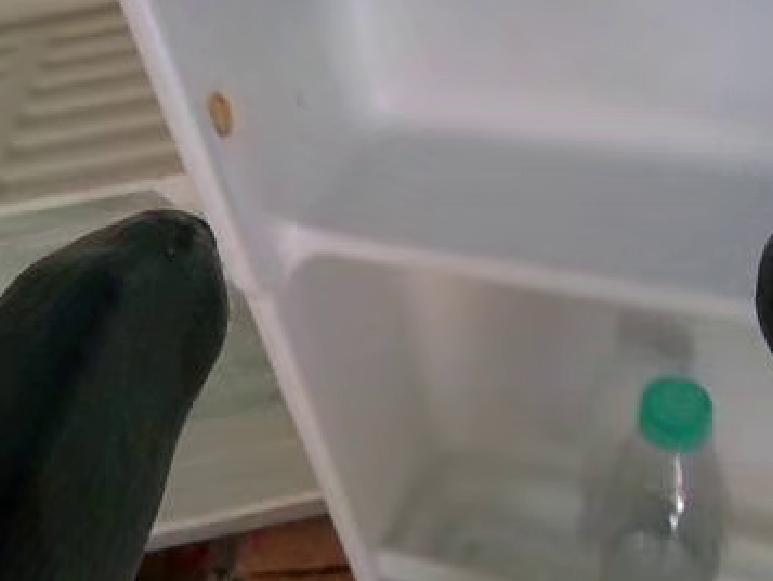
To move the green cap at (674, 415) to the centre of the picture, should it be slid right or left? Answer: left
For the quickest grab of the green cap at (674, 415), should the gripper parked at the left or right edge of the picture be used? Answer: right
